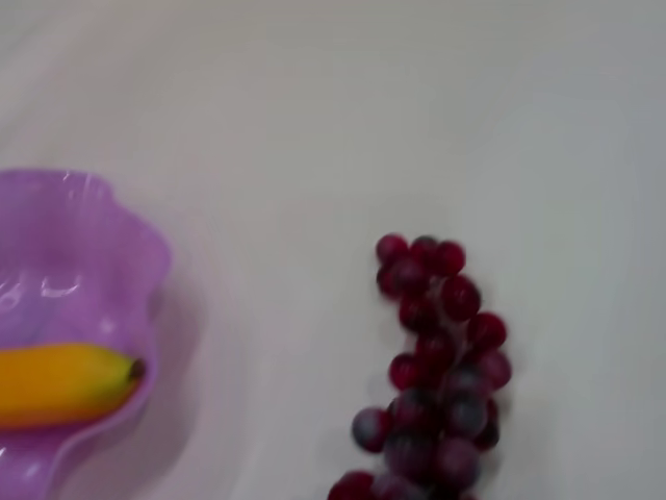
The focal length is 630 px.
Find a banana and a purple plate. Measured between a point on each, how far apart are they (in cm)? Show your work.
Banana: at (56, 384), depth: about 30.7 cm
Purple plate: at (84, 265), depth: about 39.2 cm
Offset across the image: about 6.0 cm
Depth offset = 39.2 - 30.7 = 8.5 cm
Straight-line distance = sqrt(offset across the image^2 + depth offset^2) = sqrt(6.0^2 + 8.5^2) = 10.4 cm
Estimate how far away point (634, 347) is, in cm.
37.1
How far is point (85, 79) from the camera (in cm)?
51.9
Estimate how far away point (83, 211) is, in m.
0.387
